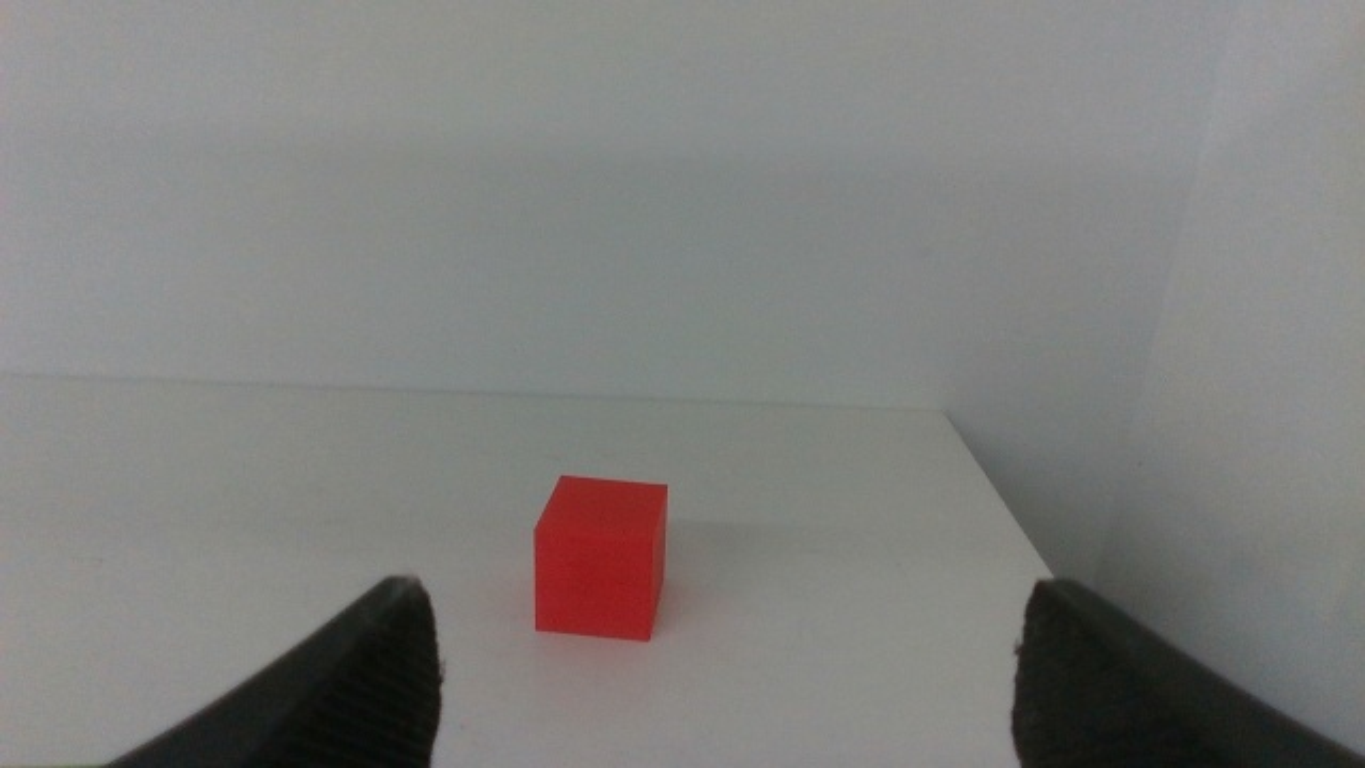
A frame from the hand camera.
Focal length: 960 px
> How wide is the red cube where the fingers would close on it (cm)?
5.6
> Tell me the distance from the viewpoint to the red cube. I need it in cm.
40.5
